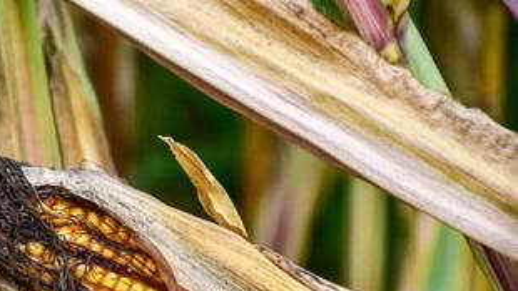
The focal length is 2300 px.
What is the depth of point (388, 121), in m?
0.740
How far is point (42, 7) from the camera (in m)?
0.892
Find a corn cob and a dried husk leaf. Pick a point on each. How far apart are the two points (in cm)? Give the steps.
Corn cob: at (59, 250), depth: about 71.2 cm
Dried husk leaf: at (208, 188), depth: about 74.6 cm
Gap in the image plane: about 5.2 cm
Depth gap = 74.6 - 71.2 = 3.4 cm
Total distance = sqrt(gap in the image plane^2 + depth gap^2) = sqrt(5.2^2 + 3.4^2) = 6.2 cm
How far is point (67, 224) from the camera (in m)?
0.718
